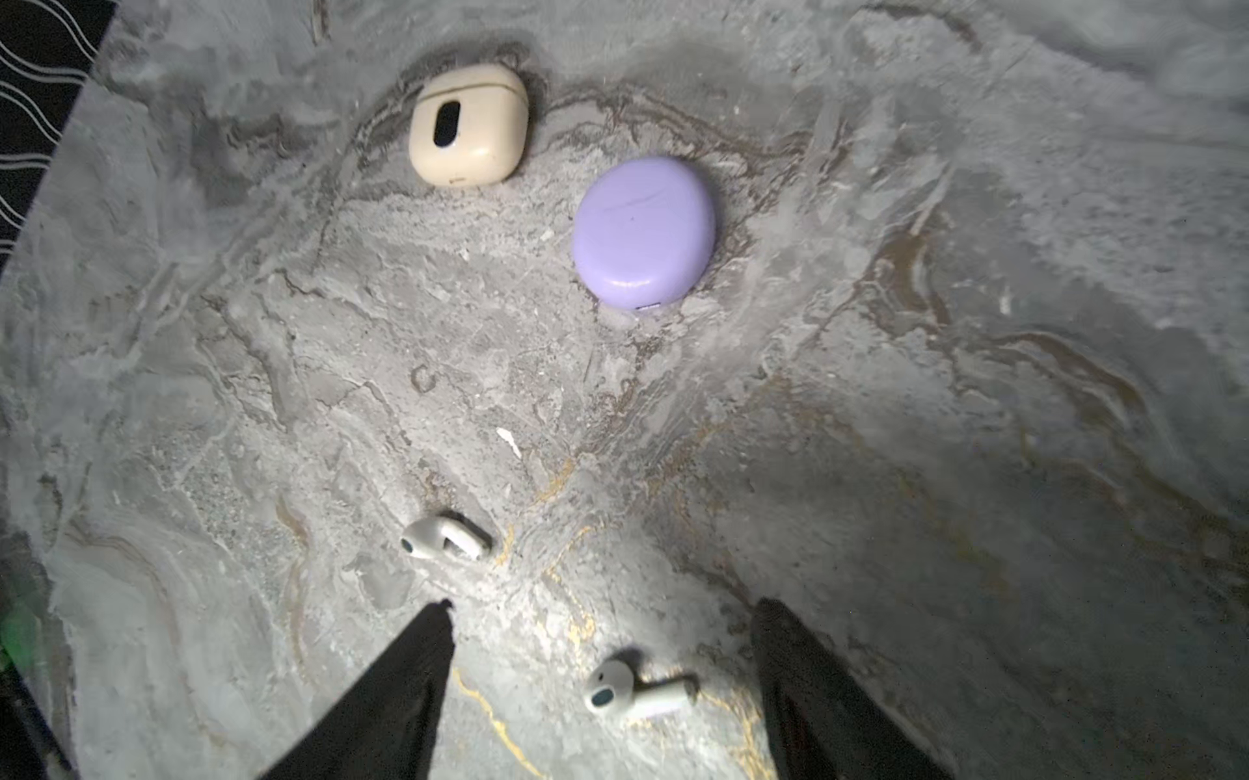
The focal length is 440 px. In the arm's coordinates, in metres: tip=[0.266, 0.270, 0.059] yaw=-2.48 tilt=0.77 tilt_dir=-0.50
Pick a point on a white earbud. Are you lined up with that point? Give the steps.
White earbud: pixel (609, 697)
Spot straight below the gripper: (654, 581)
Error right in the picture ~ -0.010 m
Error up in the picture ~ -0.028 m
Picture right, in the arm's axes = (cos(yaw), sin(yaw)) = (cos(-2.48), sin(-2.48)) = (-0.789, -0.614)
Picture up, in the arm's axes = (-sin(yaw), cos(yaw)) = (0.614, -0.789)
Move = error right * picture right + error up * picture up = -0.010 * (-0.789, -0.614) + (-0.028) * (0.614, -0.789) = (-0.009, 0.028) m
New position = tip + move = (0.266, 0.270) + (-0.009, 0.028) = (0.257, 0.298) m
Length of the move = sqrt((-0.009)**2 + 0.028**2) = 0.029 m
Lined up (within 0.02 m)? 0.029 >= 0.02, so no
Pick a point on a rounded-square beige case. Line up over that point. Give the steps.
Rounded-square beige case: pixel (470, 117)
Spot straight below the gripper: (654, 581)
Error right in the picture ~ -0.062 m
Error up in the picture ~ 0.161 m
Picture right, in the arm's axes = (cos(yaw), sin(yaw)) = (cos(-2.48), sin(-2.48)) = (-0.789, -0.614)
Picture up, in the arm's axes = (-sin(yaw), cos(yaw)) = (0.614, -0.789)
Move = error right * picture right + error up * picture up = -0.062 * (-0.789, -0.614) + 0.161 * (0.614, -0.789) = (0.148, -0.089) m
New position = tip + move = (0.266, 0.270) + (0.148, -0.089) = (0.414, 0.181) m
Length of the move = sqrt(0.148**2 + (-0.089)**2) = 0.173 m
Lined up before moving (within 0.02 m)? 0.173 >= 0.02, so no
